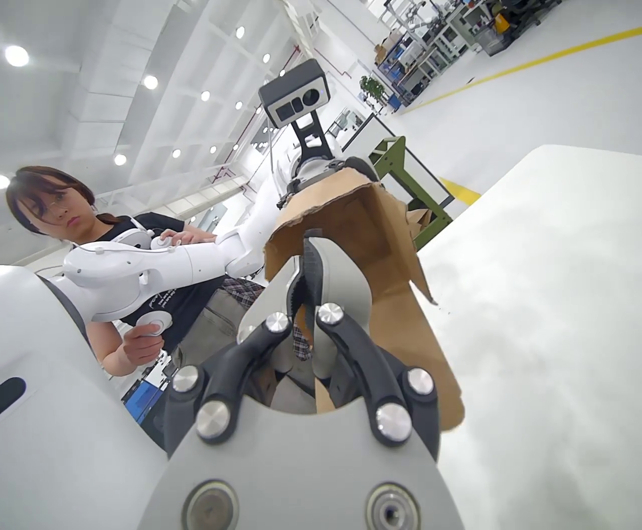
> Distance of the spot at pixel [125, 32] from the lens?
about 274.9 cm
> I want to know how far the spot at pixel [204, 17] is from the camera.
about 328.2 cm
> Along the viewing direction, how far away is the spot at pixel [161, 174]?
about 467.4 cm
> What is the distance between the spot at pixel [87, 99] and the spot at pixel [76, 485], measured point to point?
about 449.9 cm
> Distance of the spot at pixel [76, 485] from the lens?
about 23.8 cm
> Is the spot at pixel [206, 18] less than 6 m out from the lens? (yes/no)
yes
